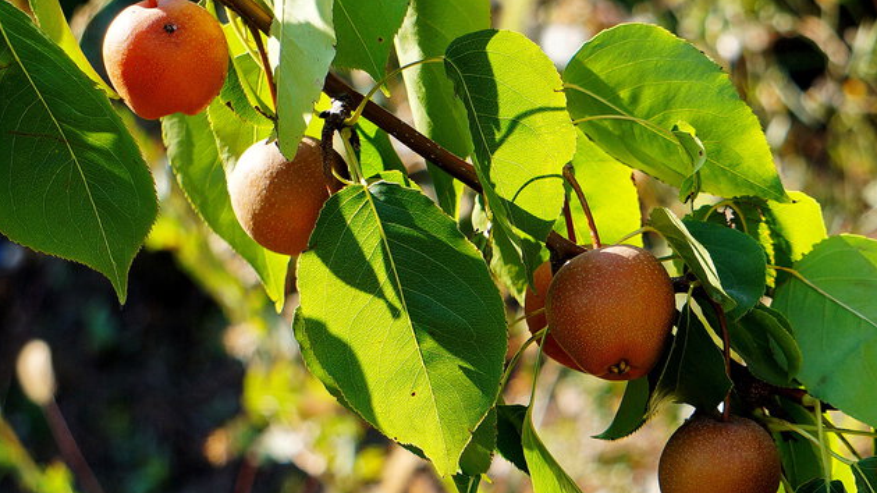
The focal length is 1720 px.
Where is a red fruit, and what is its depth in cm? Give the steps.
Location: (166, 57)
Opposite edges: (102, 43), (227, 71)
Span in the image = sqrt((227 - 102)**2 + (71 - 43)**2) = 128 px
Real span ~ 3.4 cm
Distance = focal length * real span / span in the image = 1720 * 3.4 / 128 = 45.7 cm
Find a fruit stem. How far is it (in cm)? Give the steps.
Location: (724, 353)
Opposite edges: (719, 304), (728, 419)
Span in the image = sqrt((728 - 719)**2 + (419 - 304)**2) = 115 px
Real span ~ 3.0 cm
Distance = focal length * real span / span in the image = 1720 * 3.0 / 115 = 44.9 cm
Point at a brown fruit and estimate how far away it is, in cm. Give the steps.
Location: (611, 311)
Opposite edges: (609, 247), (614, 379)
Span in the image = sqrt((614 - 609)**2 + (379 - 247)**2) = 132 px
Real span ~ 3.4 cm
Distance = focal length * real span / span in the image = 1720 * 3.4 / 132 = 44.3 cm
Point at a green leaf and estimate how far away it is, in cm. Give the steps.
Location: (404, 319)
Opposite edges: (351, 188), (457, 464)
Span in the image = sqrt((457 - 351)**2 + (464 - 188)**2) = 296 px
Real span ~ 7.3 cm
Distance = focal length * real span / span in the image = 1720 * 7.3 / 296 = 42.4 cm
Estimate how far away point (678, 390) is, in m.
0.461
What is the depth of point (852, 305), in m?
0.451
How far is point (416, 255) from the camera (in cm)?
42.7
